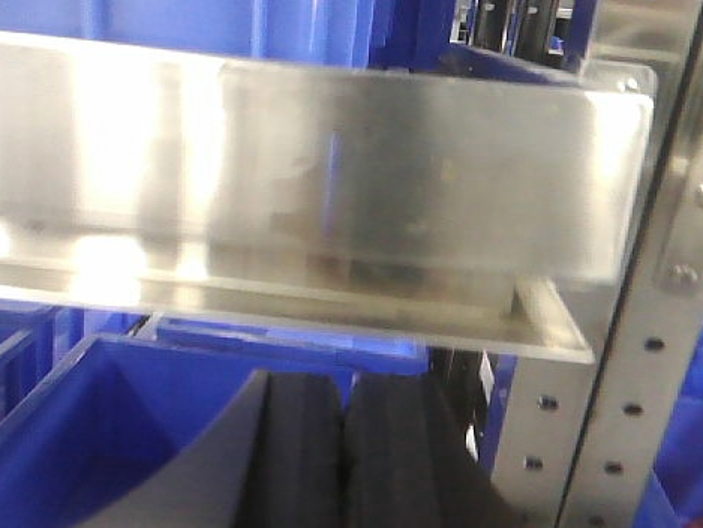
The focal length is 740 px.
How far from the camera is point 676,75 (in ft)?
1.197

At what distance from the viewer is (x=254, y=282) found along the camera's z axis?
0.933ft

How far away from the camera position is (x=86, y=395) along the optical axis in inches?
32.91

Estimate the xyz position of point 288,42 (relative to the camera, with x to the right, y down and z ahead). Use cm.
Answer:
(-2.2, -7.8, 26.1)

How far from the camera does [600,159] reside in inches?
10.23

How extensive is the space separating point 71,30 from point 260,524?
231 millimetres

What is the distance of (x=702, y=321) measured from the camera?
16.94 inches

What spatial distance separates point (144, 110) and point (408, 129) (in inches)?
3.60

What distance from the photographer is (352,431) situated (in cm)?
10.1

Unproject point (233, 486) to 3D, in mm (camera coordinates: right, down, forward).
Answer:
(-13, 24, 81)

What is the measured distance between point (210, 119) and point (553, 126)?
0.118m

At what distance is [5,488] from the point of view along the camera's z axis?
66.3 centimetres

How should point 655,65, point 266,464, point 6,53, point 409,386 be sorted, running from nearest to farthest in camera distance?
1. point 266,464
2. point 409,386
3. point 6,53
4. point 655,65

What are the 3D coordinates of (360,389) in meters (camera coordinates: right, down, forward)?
(0.001, 0.019, 0.110)

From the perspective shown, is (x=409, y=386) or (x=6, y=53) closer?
(x=409, y=386)

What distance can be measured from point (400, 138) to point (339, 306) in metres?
0.070

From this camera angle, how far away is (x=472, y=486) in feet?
0.290

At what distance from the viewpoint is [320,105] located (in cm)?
25.3

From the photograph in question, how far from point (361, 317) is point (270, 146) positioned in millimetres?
75

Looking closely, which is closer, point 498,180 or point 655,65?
point 498,180

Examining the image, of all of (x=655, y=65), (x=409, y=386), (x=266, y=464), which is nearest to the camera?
(x=266, y=464)

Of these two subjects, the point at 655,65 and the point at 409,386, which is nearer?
the point at 409,386

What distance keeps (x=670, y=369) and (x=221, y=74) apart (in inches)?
12.84
